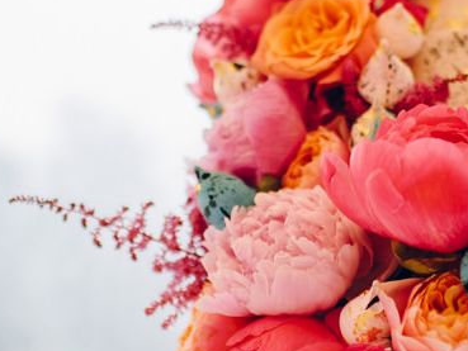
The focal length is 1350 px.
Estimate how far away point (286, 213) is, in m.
0.593
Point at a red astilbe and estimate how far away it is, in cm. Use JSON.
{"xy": [138, 241], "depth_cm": 63.3}
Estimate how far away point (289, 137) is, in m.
0.662
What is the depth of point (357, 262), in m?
0.591
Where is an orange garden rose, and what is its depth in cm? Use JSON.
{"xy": [442, 331], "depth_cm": 54.5}
